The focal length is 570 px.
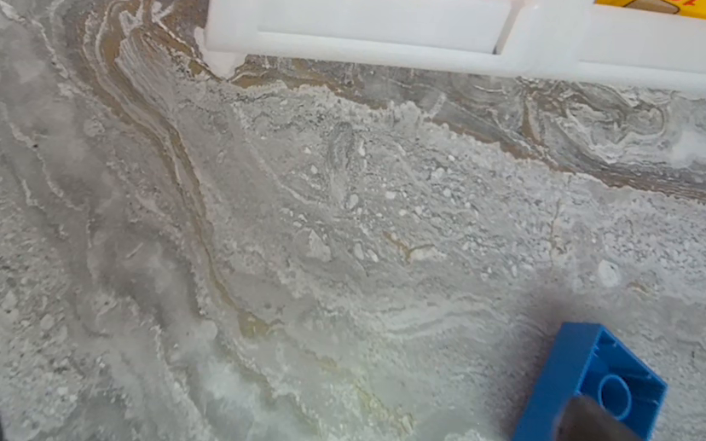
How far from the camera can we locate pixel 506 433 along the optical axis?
0.759 ft

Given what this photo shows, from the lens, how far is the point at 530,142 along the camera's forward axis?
0.825ft

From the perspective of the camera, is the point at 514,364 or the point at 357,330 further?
the point at 514,364

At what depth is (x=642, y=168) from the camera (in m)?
0.272

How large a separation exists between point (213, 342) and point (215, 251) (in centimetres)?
2.7

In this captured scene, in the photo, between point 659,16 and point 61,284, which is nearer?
point 61,284

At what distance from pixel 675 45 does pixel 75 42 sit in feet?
0.739

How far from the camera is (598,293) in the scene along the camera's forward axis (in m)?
0.255

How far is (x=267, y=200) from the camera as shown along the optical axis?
0.205 metres

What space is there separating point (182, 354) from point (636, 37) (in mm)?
194

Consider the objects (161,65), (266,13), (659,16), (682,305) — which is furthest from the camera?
(682,305)

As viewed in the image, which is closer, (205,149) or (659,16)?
(205,149)

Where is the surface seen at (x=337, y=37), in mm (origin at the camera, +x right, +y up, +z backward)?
(-6, 57, -184)

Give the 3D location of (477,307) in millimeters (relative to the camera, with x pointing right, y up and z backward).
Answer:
(44, -28, -232)

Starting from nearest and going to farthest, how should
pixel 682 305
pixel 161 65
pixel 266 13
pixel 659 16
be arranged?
pixel 266 13 < pixel 161 65 < pixel 659 16 < pixel 682 305

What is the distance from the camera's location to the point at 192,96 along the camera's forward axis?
7.77 inches

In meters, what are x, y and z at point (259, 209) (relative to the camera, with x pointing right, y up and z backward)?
(-0.034, 0.005, -0.203)

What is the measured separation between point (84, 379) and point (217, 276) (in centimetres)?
4.9

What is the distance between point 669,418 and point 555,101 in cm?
12.3

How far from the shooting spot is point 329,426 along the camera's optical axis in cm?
20.6

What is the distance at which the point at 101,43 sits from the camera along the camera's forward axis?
0.611 ft

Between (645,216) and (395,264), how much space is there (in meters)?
0.121

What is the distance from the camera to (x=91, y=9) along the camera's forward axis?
0.186 m
